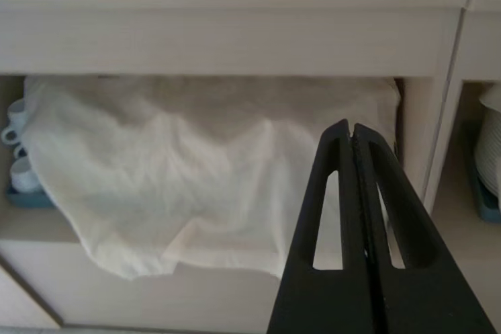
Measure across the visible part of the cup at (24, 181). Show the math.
True size ≈ 7.0 cm
Opposite edges: (16, 161), (29, 193)
Apparent size = √((29 - 16)² + (193 - 161)²) = 35 px
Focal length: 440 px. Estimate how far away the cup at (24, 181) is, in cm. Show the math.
Depth = focal length · true size / apparent size = 440 · 7.0 / 35 = 88.0 cm
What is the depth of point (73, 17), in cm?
49.0
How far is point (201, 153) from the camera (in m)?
0.77
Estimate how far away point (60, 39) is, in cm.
51.3
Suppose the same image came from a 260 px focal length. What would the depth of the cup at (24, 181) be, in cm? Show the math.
Depth = focal length · true size / apparent size = 260 · 7.0 / 35 = 52.0 cm
